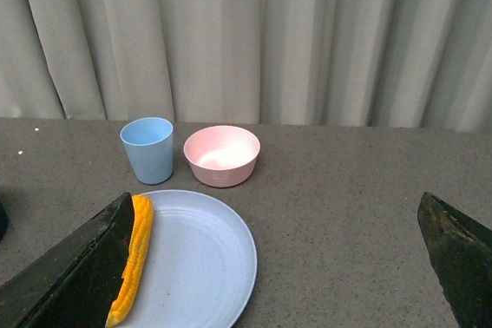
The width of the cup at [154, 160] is 7 cm.
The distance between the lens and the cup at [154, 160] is 50 cm.
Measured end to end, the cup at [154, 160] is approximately 10 cm.
